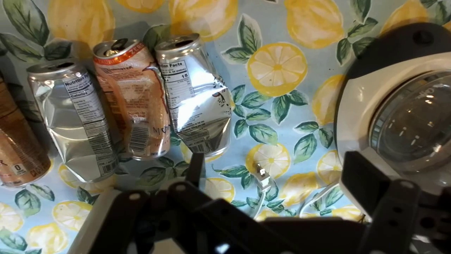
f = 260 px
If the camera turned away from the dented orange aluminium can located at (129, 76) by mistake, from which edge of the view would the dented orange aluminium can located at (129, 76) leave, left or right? left
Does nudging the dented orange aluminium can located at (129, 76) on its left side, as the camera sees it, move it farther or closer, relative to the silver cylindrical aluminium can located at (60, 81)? farther
